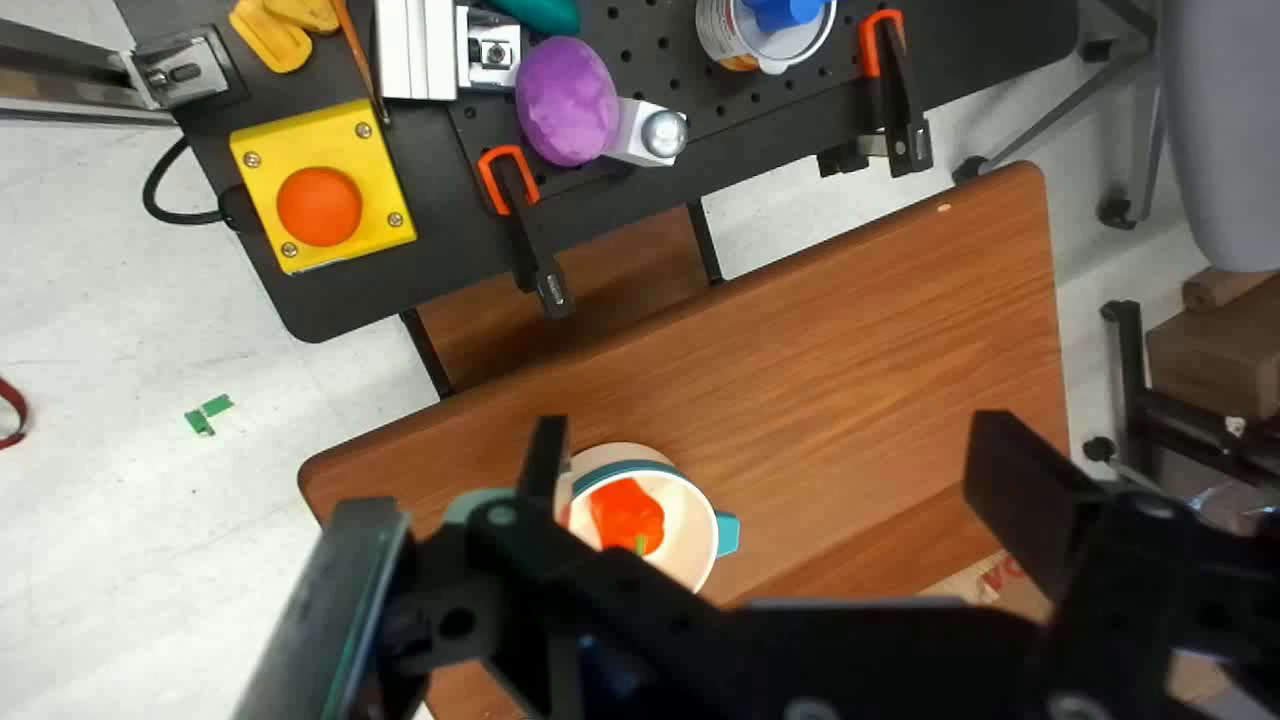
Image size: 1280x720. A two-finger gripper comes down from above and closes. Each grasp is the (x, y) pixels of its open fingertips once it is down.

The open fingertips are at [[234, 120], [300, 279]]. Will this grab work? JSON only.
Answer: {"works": true}

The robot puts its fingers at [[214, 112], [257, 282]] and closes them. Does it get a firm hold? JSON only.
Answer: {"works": false, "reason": "slips"}

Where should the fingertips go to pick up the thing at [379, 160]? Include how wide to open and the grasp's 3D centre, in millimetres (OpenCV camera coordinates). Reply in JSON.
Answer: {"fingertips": [[245, 207], [412, 166]], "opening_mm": 90, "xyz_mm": [-170, -97, 405]}

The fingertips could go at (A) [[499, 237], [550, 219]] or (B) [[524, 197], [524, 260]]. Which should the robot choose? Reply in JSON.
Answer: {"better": "A", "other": "too_narrow"}

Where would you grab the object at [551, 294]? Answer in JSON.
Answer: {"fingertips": [[497, 246], [554, 221]]}

